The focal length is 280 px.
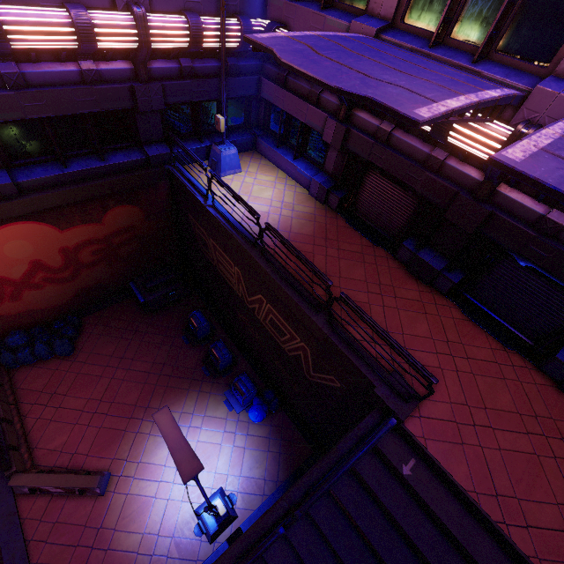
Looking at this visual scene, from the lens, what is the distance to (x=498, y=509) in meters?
5.60

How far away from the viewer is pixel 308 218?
426 inches

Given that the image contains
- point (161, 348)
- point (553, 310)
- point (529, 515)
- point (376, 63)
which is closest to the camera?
point (376, 63)

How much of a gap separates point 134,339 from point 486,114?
1405 cm

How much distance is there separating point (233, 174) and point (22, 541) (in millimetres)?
13787

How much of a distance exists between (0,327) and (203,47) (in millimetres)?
12974

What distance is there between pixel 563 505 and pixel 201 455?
9.90m

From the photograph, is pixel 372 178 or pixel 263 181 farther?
pixel 263 181

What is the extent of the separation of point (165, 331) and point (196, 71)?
10.5 m

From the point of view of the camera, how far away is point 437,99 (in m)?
4.31

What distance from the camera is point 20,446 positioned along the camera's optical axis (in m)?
9.29

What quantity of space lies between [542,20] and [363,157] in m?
4.59

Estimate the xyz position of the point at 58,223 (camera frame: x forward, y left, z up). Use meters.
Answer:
(10.01, 7.93, 2.08)

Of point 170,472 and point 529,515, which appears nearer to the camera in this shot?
point 529,515

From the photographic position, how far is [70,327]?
39.3ft

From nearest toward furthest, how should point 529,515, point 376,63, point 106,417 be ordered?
point 376,63, point 529,515, point 106,417

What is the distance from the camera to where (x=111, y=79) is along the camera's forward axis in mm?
8711

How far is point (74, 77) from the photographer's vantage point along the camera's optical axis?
816 centimetres

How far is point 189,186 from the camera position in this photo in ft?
34.4

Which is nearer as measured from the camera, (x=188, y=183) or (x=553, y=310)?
(x=553, y=310)

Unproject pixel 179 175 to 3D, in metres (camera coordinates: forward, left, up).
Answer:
(10.81, 3.94, 4.07)

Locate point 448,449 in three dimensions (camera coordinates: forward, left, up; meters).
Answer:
(6.18, -3.64, -3.68)

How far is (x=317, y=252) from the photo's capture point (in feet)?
31.7
